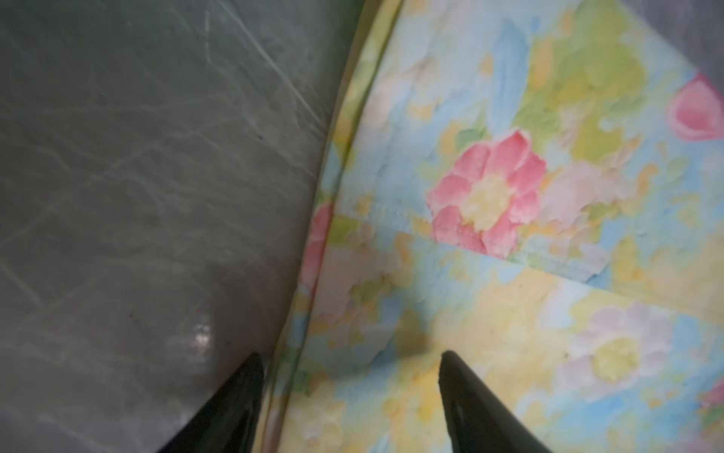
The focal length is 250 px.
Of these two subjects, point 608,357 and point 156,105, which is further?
point 608,357

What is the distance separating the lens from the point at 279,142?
0.086 meters

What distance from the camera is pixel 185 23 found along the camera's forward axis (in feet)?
0.248

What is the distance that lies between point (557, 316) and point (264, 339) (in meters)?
0.123

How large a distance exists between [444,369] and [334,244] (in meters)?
0.057

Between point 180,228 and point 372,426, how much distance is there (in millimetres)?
108

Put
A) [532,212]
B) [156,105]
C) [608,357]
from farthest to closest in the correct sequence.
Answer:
[608,357]
[532,212]
[156,105]

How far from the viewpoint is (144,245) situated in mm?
82

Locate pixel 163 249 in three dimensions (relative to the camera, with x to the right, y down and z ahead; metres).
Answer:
(-0.062, 0.008, 0.083)

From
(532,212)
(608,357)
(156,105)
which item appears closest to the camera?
(156,105)

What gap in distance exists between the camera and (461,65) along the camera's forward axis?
0.082 meters

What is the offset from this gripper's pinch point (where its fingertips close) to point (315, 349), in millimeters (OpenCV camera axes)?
(-14, -4, 5)

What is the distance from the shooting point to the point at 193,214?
0.084m

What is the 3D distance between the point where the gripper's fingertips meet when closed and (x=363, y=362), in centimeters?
1.2

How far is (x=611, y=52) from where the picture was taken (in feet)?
0.298

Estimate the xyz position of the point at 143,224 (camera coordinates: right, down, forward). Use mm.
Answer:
(-67, 1, 81)

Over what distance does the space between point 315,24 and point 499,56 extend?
0.061m

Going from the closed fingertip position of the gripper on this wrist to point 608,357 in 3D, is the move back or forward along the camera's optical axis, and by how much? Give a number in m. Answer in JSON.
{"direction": "forward", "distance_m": 0.026}

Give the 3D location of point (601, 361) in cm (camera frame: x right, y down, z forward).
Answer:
(11.8, 6.1, 12.0)

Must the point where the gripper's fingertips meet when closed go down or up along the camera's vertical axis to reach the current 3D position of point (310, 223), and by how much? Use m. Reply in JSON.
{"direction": "up", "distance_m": 0.051}

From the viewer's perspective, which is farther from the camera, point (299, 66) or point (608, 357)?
point (608, 357)

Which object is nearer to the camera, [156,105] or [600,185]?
[156,105]

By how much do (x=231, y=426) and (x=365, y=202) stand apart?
74 mm

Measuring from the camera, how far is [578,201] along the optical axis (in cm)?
10.1

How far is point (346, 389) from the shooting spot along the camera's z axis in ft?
0.344

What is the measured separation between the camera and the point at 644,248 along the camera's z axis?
11.3 centimetres

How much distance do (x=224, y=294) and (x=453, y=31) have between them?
0.368 feet
